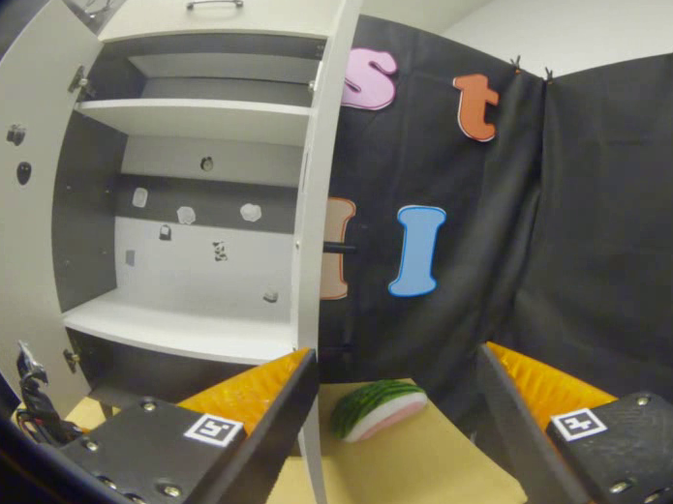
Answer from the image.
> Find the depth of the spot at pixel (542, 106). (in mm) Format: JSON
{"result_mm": 825}
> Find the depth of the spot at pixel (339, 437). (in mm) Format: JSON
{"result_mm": 722}
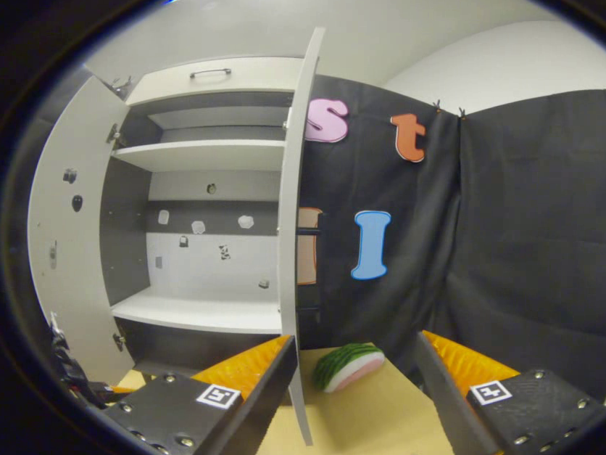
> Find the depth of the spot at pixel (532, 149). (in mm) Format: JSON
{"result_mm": 515}
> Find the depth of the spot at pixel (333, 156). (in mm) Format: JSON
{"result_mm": 840}
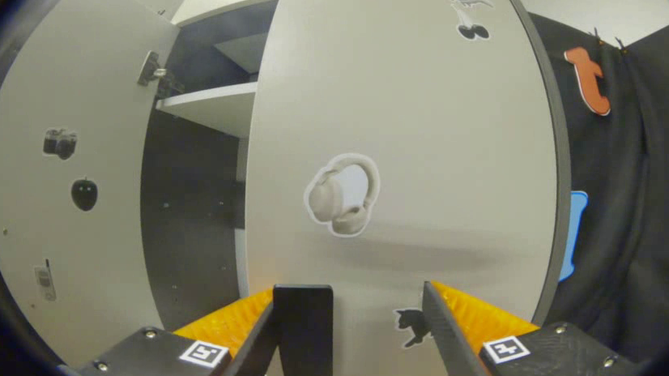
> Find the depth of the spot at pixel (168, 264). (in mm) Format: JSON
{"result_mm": 347}
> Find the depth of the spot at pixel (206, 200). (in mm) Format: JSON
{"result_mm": 450}
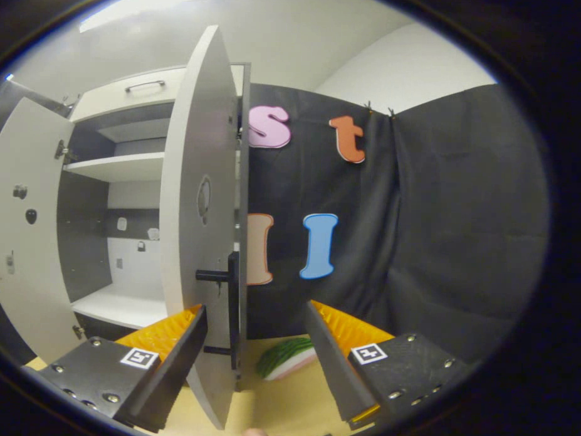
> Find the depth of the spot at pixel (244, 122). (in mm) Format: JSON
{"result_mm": 352}
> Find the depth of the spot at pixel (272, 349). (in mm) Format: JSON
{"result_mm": 650}
